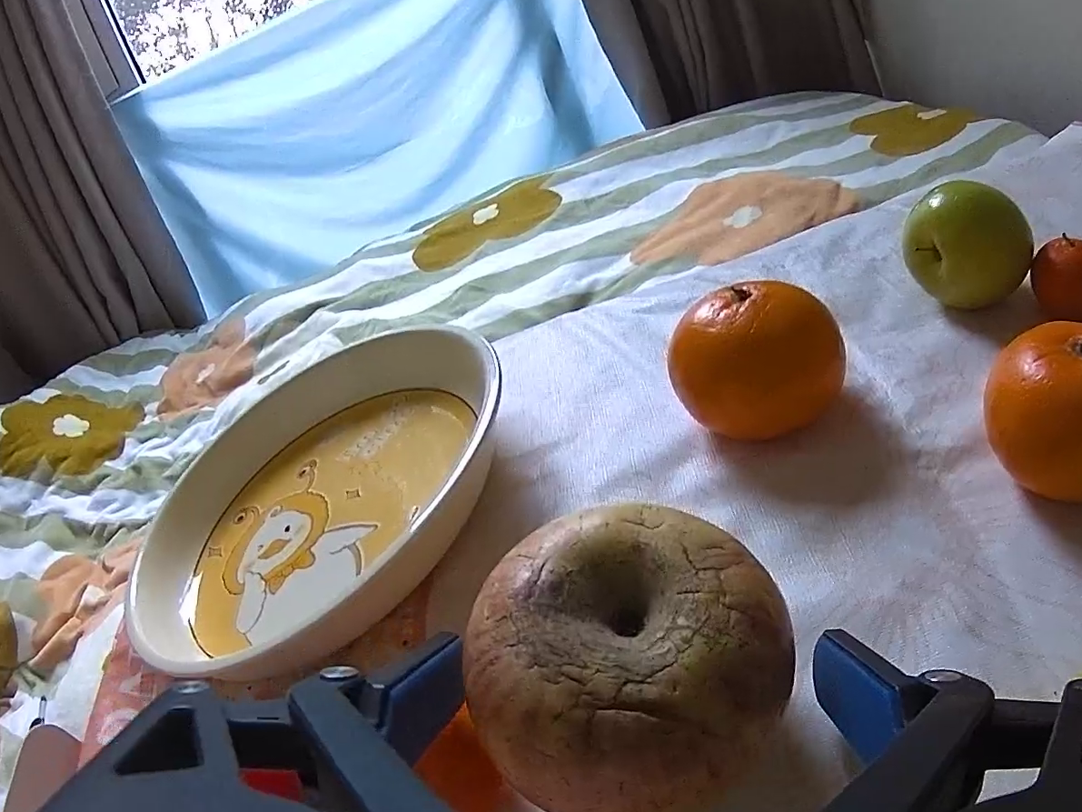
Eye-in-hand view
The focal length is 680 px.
<question>So if the blue cloth at pixel (454, 72) were to go to where the large wrinkled brown apple at pixel (631, 646) is, what's that move in the camera's left/right, up/down and forward/back? (in centimeters) Use signs: + is right and down and forward. Return JSON.</question>
<answer>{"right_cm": 41.3, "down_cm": 95.5, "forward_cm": -114.9}</answer>
<question>Can you tell me if the large wrinkled brown apple is too wide for a gripper that opens to 10 cm? Return JSON.</question>
<answer>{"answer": false}</answer>
